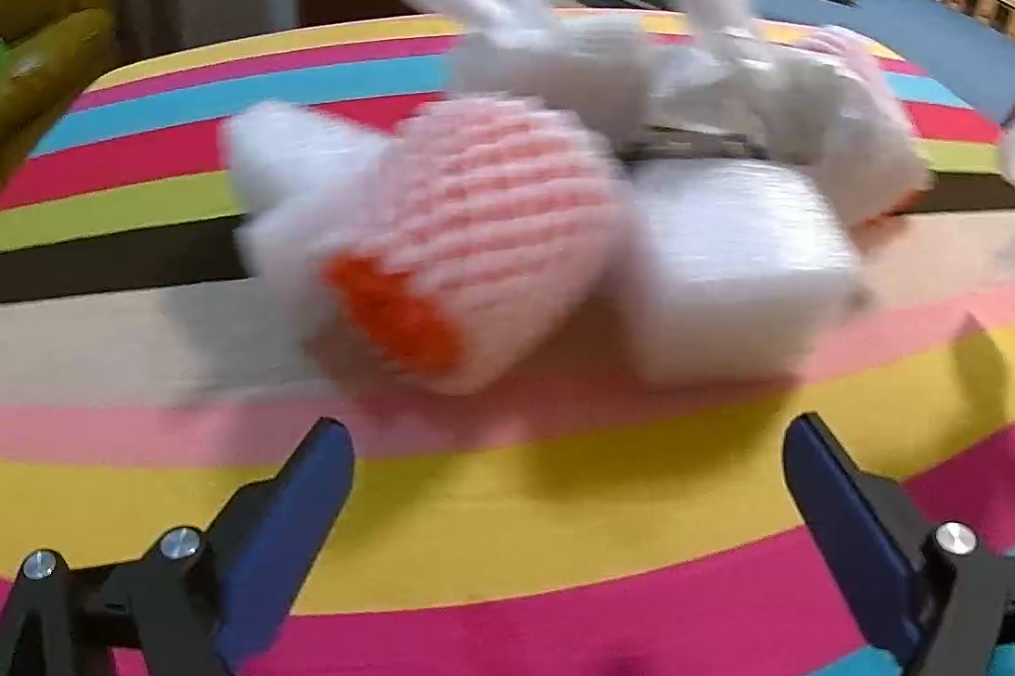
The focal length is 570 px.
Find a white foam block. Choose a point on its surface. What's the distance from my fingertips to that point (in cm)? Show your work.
Where the fingertips would meet: at (571, 417), depth ≈ 13.1 cm
White foam block: at (739, 263), depth ≈ 14.4 cm
Ahead = object depth − fingertip depth = 14.4 − 13.1 = 1.3 cm
Right of the fingertips ≈ 4.4 cm
Down from the fingertips ≈ -3.6 cm
Straight-line distance = √(ahead² + right² + down²) = √(1.3² + 4.4² + (-3.6)²) = 5.8 cm
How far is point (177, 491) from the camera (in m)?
0.123
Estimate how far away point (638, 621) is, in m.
0.115
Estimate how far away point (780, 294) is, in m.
0.145
